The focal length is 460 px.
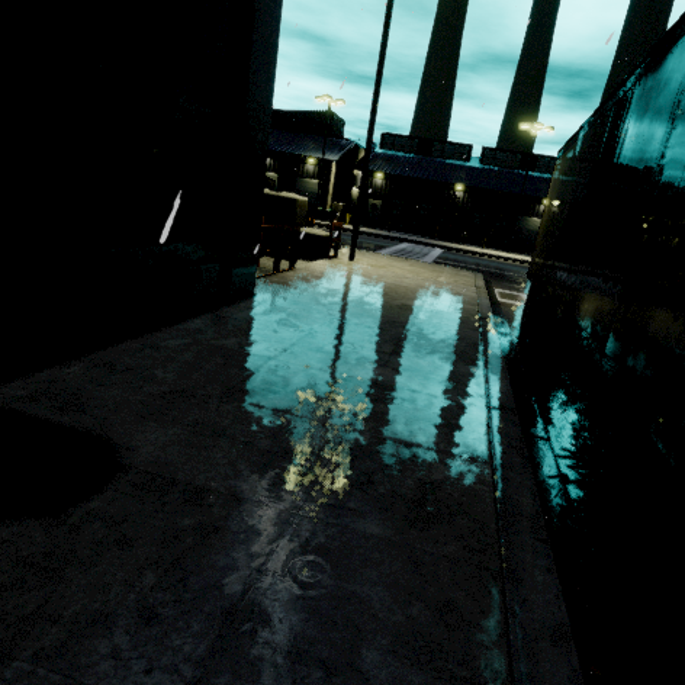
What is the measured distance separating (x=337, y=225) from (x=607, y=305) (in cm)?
1221

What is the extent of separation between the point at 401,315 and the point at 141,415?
5.79m

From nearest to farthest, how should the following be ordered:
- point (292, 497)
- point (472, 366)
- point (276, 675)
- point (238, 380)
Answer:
point (276, 675)
point (292, 497)
point (238, 380)
point (472, 366)

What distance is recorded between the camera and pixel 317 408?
4.41m

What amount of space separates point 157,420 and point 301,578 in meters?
1.95

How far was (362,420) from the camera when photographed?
4307 millimetres

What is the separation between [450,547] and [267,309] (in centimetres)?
556

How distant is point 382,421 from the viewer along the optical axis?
4.33 metres

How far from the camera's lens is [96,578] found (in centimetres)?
231

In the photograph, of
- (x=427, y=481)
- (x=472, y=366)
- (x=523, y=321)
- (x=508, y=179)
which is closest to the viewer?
(x=427, y=481)

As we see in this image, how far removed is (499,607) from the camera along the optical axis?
7.94 feet

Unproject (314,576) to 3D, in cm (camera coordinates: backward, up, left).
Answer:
(-247, -122, 14)

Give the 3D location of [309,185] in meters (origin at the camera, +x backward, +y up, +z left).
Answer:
(-49.73, 16.94, 3.38)

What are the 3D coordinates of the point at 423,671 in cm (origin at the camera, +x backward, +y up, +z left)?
(-204, -143, -36)

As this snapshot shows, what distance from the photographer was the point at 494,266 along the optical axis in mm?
26552

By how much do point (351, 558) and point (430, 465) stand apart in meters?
1.27

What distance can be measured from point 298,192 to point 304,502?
5046 centimetres

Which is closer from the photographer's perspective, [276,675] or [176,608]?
[276,675]

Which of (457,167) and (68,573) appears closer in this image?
(68,573)

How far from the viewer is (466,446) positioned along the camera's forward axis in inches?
161

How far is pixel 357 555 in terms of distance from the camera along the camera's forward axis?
2661 millimetres

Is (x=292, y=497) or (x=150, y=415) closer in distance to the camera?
(x=292, y=497)

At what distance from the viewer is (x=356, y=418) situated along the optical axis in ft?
14.2
